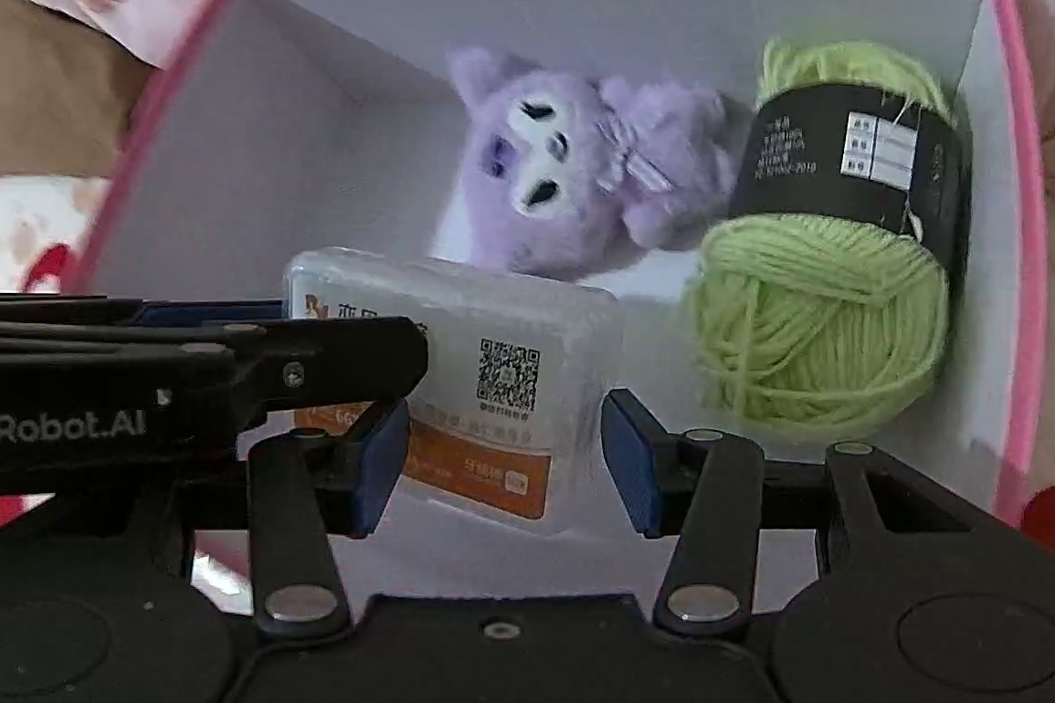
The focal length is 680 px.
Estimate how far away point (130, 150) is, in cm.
22.8
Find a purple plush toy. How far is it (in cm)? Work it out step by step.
Position in the image: (566, 159)
Opposite edges: (462, 167), (716, 141)
Size in the image = √((716 − 462)² + (167 − 141)²) = 255 px
Physical size ≈ 9.3 cm
Distance from the camera = focal length × physical size ÷ size in the image = 680 × 9.3 ÷ 255 = 24.8 cm
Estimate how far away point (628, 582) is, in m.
0.205
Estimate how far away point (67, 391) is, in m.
0.073
